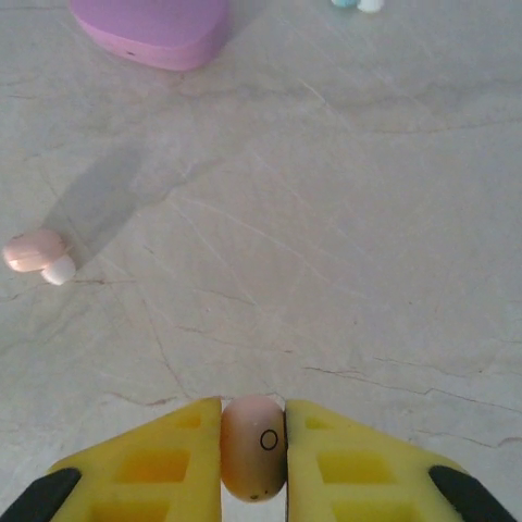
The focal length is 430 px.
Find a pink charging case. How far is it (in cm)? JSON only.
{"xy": [173, 35], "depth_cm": 14.7}
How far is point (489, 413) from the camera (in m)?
0.168
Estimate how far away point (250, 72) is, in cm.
17.1
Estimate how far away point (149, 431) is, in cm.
7.5
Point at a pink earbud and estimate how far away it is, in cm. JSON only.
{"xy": [40, 249], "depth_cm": 16.1}
